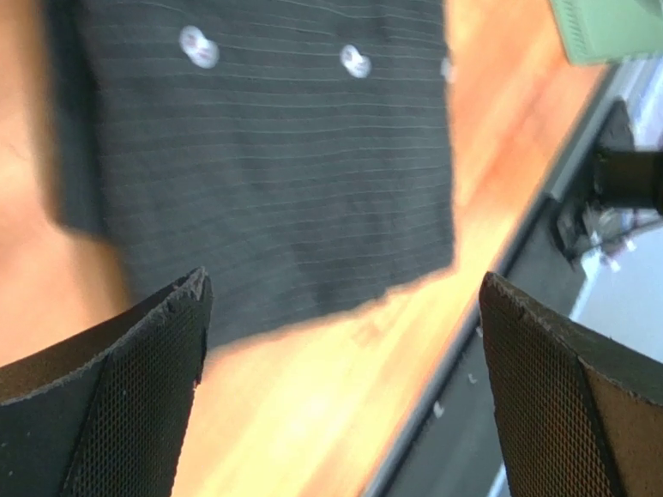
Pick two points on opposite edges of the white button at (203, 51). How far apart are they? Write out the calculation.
True size: about 1.9 cm
Edge pixels: (180, 31), (216, 63)
Size in the image = sqrt((216 - 180)^2 + (63 - 31)^2) = 48 px
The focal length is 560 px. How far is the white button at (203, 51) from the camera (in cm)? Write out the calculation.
Distance = focal length * true size / size in the image = 560 * 1.9 / 48 = 22.2 cm
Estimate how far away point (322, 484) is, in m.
0.332
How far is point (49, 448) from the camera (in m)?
0.069
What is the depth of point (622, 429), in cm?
7.2
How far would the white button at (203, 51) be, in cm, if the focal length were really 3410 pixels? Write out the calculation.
Distance = focal length * true size / size in the image = 3410 * 1.9 / 48 = 135.0 cm
